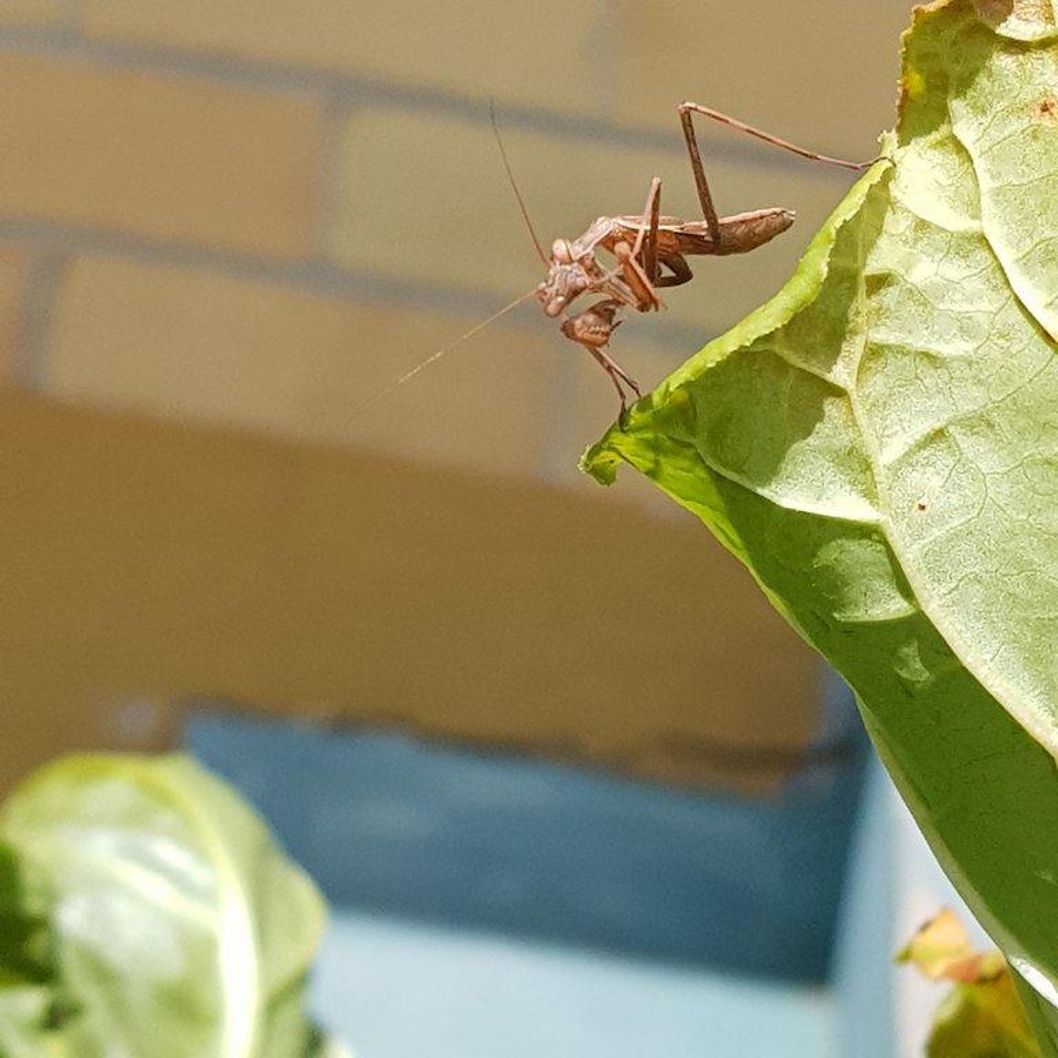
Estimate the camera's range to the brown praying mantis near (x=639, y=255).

16.1 cm

